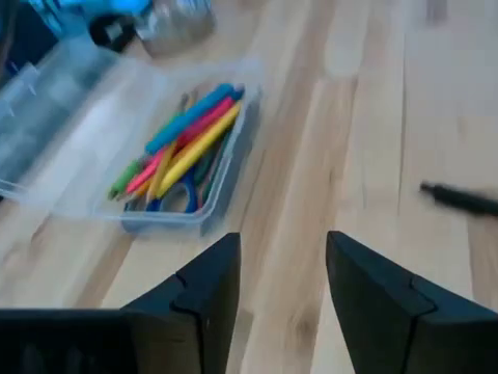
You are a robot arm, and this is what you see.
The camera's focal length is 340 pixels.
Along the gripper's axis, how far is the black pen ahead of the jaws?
Approximately 12.0 centimetres.

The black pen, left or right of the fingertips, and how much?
About 13.1 centimetres right.

